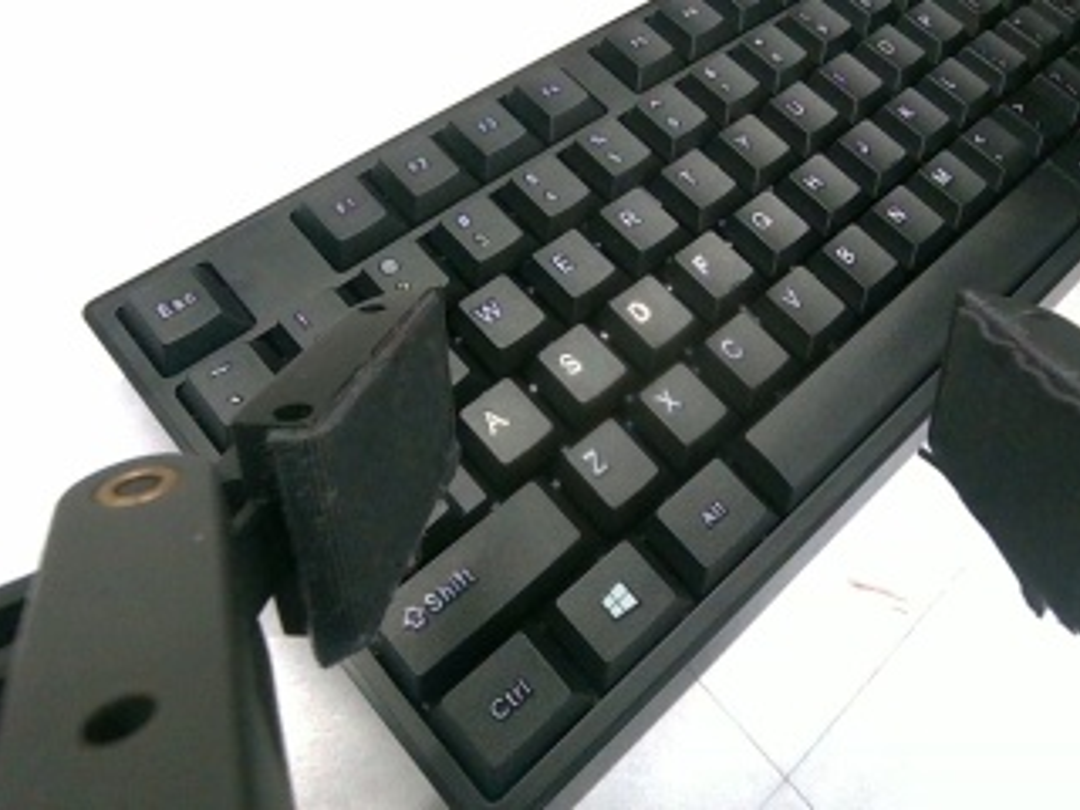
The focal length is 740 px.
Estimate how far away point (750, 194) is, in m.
0.172
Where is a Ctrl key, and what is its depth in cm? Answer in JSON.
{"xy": [511, 707], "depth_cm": 11.9}
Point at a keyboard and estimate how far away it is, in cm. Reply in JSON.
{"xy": [700, 214], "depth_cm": 16.4}
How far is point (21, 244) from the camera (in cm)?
16.5
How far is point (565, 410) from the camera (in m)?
0.143
